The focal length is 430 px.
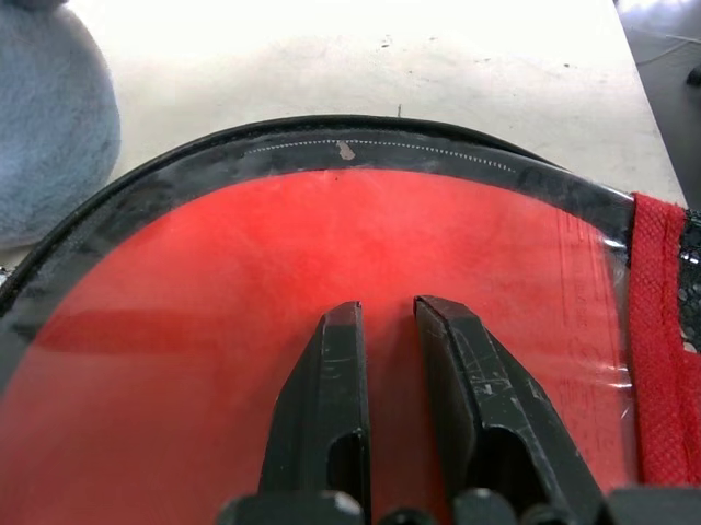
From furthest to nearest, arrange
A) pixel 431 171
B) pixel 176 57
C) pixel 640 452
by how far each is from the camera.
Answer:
pixel 176 57, pixel 431 171, pixel 640 452

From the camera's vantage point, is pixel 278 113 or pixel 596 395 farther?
pixel 278 113

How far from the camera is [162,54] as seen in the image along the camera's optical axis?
0.202m

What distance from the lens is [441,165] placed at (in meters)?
0.132

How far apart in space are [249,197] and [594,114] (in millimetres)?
138

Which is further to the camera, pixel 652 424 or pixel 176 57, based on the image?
pixel 176 57

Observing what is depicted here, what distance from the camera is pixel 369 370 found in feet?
0.340

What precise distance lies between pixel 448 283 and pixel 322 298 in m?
0.034

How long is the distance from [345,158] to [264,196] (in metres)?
0.028

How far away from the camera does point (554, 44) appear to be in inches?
7.58

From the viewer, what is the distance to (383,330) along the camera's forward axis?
0.109 m

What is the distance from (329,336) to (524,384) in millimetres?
34

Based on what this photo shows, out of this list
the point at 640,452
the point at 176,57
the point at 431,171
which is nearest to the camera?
the point at 640,452

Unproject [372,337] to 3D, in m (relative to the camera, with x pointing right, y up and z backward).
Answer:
(0.006, -0.018, -0.108)

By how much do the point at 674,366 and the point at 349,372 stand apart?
80 millimetres

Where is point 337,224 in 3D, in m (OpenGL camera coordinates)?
(-0.004, 0.011, -0.124)

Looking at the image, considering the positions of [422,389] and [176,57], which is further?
[176,57]

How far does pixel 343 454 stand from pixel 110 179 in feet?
0.419

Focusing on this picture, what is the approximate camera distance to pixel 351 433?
0.201 ft

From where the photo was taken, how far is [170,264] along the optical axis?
117mm

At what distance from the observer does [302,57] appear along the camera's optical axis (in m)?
0.198

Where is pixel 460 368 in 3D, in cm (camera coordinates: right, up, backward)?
(1.8, -1.7, -7.1)

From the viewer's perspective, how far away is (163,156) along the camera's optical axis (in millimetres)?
132
